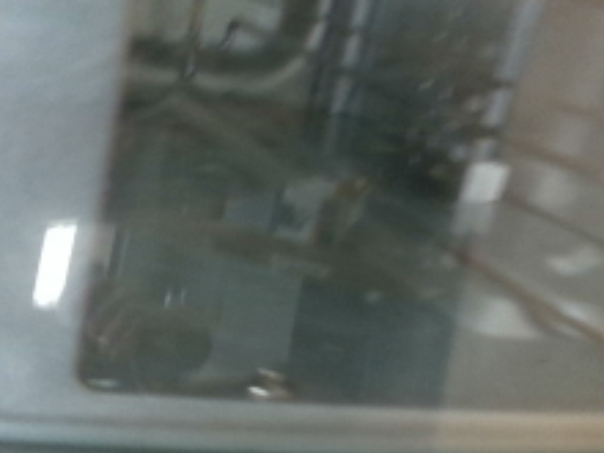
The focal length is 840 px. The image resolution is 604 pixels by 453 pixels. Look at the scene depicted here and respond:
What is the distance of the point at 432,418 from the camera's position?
11.5 cm

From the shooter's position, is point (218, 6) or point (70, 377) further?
point (218, 6)

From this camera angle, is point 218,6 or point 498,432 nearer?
point 498,432

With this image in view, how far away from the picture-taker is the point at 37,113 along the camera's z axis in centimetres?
8.6

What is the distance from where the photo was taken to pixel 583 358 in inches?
5.72

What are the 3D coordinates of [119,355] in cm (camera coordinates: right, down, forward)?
(-2.3, 1.6, 10.7)

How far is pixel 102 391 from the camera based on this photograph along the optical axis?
0.101 m

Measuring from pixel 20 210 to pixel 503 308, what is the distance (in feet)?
0.313

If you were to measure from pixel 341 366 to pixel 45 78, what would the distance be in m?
0.060

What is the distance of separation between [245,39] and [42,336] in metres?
0.227

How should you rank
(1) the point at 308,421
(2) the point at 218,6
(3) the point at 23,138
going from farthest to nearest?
(2) the point at 218,6
(1) the point at 308,421
(3) the point at 23,138

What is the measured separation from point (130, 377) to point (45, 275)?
0.019m

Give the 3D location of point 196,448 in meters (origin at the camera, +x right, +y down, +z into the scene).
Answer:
(-0.013, 0.028, 0.105)

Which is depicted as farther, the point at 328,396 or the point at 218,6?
the point at 218,6

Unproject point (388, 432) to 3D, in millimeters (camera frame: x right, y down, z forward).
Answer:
(12, 28, 113)

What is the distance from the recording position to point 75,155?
89mm

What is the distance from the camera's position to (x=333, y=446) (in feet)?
0.364

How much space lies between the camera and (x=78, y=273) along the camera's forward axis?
0.309 feet

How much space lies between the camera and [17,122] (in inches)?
3.39

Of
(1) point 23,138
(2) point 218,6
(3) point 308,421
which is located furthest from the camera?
(2) point 218,6

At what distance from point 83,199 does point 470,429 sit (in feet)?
0.207

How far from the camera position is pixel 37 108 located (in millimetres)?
86
